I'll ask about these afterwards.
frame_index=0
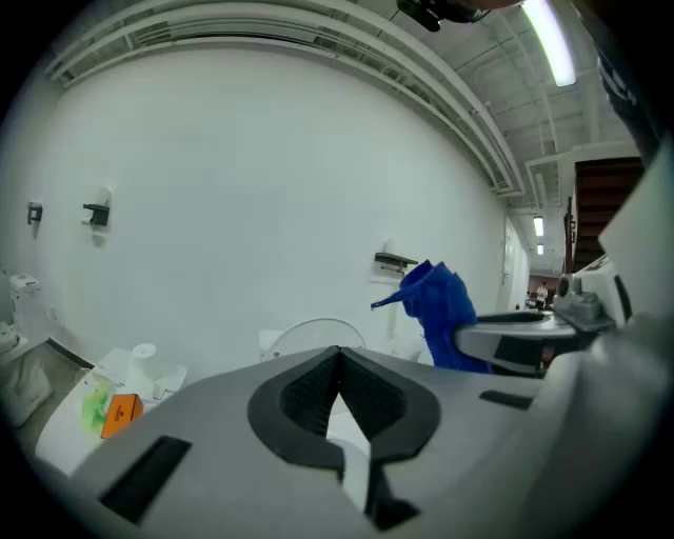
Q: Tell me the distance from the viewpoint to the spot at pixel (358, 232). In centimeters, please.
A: 88.5 centimetres
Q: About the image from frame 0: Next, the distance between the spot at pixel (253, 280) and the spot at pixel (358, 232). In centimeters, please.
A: 61.2 centimetres
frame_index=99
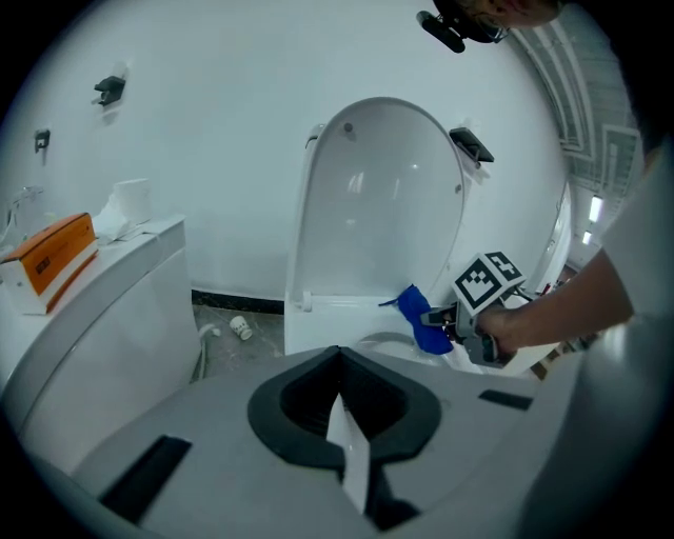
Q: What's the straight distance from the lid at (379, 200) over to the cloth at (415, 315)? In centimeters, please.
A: 24.0 centimetres
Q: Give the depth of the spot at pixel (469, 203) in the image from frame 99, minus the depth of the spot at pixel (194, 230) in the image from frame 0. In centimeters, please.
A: 9.6 centimetres
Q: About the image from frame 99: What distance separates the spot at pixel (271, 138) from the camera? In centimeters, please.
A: 44.4 centimetres
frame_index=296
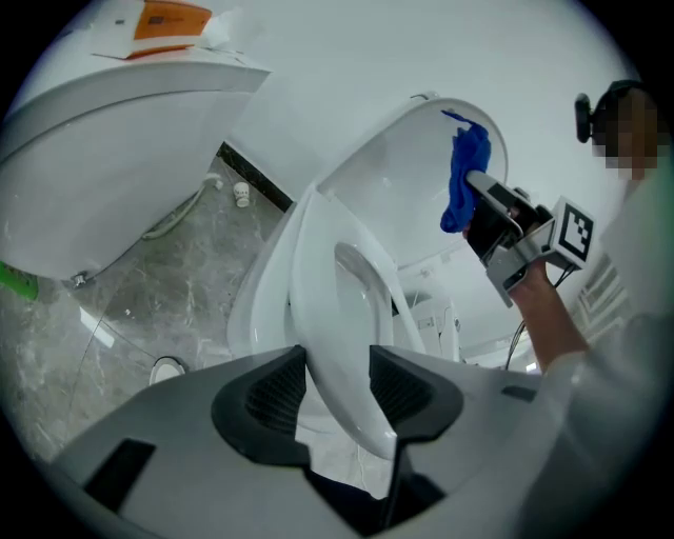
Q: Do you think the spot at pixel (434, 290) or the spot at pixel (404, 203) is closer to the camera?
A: the spot at pixel (404, 203)
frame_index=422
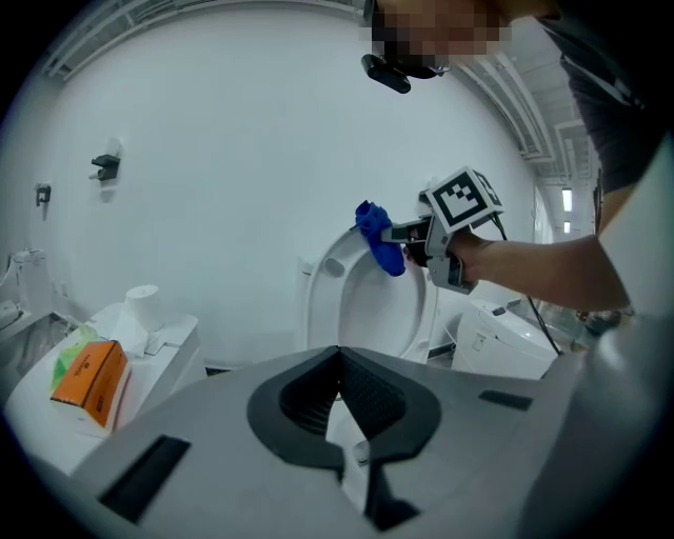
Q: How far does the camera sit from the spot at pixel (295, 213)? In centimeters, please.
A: 60.9 centimetres
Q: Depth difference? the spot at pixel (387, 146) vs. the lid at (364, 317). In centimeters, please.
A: 31.2 centimetres
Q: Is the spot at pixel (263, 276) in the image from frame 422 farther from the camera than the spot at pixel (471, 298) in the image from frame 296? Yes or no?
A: no
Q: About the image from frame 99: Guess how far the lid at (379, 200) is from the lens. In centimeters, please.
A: 25.0 centimetres
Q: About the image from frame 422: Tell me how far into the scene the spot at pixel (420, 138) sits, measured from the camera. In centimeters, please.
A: 67.6 centimetres
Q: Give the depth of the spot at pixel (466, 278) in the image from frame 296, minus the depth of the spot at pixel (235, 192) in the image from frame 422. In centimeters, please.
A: 42.6 centimetres
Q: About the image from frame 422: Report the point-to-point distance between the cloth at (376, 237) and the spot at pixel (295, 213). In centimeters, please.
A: 43.1 centimetres
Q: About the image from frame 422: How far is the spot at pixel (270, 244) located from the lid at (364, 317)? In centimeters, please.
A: 47.1 centimetres
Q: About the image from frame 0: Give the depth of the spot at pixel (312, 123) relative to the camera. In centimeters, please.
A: 73.7 centimetres
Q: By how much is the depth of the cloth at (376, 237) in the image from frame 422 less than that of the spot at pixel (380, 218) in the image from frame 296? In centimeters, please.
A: 7.3 centimetres
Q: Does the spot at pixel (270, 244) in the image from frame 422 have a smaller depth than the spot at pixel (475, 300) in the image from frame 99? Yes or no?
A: no
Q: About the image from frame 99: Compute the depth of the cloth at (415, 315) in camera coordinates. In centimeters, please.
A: 30.8 centimetres
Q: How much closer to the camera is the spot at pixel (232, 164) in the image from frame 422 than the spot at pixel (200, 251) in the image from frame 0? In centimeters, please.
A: 10.4 centimetres
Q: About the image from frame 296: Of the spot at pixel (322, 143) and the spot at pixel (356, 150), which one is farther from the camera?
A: the spot at pixel (322, 143)
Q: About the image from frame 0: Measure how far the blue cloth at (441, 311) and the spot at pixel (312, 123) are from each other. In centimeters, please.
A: 111.2 centimetres
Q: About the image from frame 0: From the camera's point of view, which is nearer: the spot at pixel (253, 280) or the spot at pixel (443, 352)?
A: the spot at pixel (443, 352)
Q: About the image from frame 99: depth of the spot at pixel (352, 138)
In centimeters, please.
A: 19.8 centimetres
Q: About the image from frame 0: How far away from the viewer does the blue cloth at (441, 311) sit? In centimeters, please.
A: 11.3 centimetres
